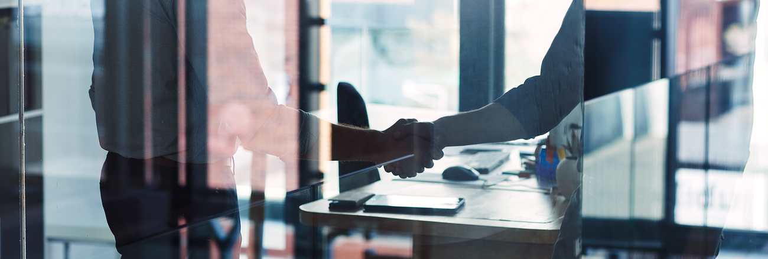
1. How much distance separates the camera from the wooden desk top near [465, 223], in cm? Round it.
Somewhere near 149 cm.
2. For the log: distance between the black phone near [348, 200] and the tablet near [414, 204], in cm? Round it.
Best guess: 18 cm.
